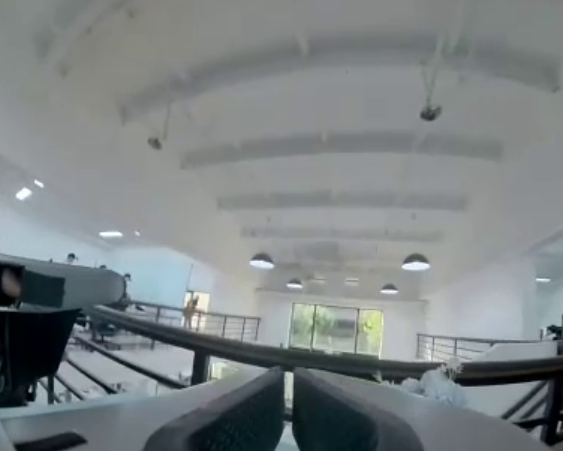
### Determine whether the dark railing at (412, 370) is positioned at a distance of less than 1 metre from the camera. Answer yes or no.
yes

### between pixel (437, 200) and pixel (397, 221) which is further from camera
In terms of distance to the camera, between pixel (437, 200) and pixel (397, 221) the larger belongs to pixel (397, 221).

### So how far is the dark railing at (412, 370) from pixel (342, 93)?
Taking depth into account, the dark railing at (412, 370) and pixel (342, 93) are 2.83 metres apart.

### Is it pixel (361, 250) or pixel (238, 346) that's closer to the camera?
Comparing pixel (361, 250) with pixel (238, 346), the nearer to the camera is pixel (238, 346).

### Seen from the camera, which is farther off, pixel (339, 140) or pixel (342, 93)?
Looking at pixel (339, 140) and pixel (342, 93), the one further back is pixel (339, 140).

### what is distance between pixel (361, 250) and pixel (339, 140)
Pixel (361, 250) and pixel (339, 140) are 3.25 metres apart.

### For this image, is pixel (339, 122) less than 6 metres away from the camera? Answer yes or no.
yes

